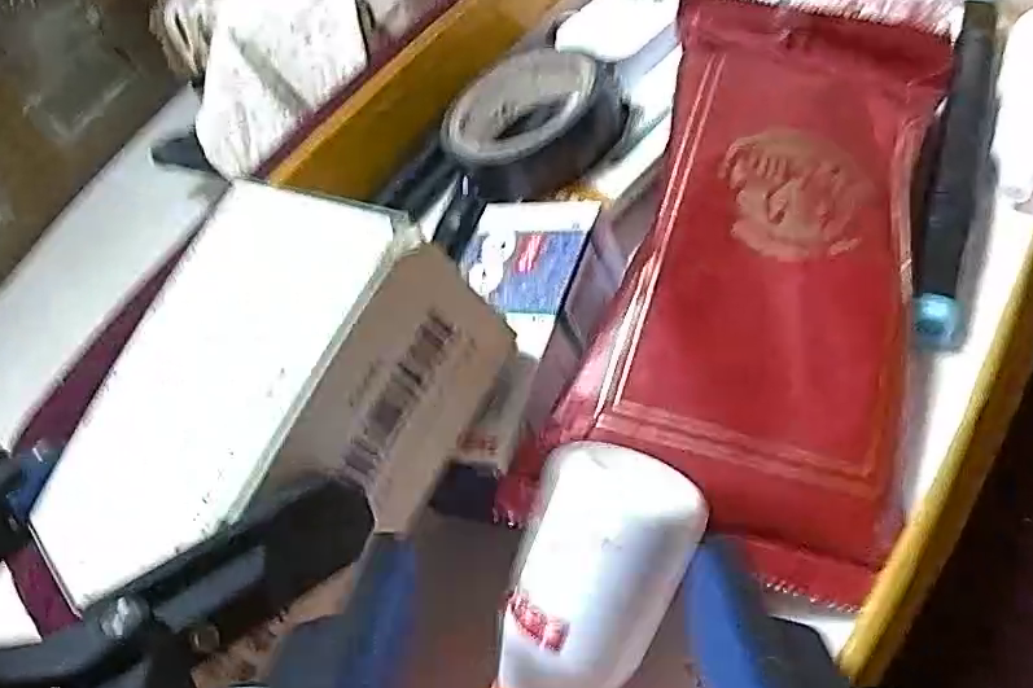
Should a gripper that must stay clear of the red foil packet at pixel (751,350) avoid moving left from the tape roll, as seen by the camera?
No
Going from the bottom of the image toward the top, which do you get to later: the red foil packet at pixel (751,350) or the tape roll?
The tape roll
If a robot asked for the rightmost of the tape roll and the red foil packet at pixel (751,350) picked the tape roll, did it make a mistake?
Yes
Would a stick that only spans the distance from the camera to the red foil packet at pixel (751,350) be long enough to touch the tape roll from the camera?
No
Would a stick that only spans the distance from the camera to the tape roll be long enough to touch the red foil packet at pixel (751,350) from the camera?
Yes
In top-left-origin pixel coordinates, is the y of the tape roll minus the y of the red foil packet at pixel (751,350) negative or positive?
Negative
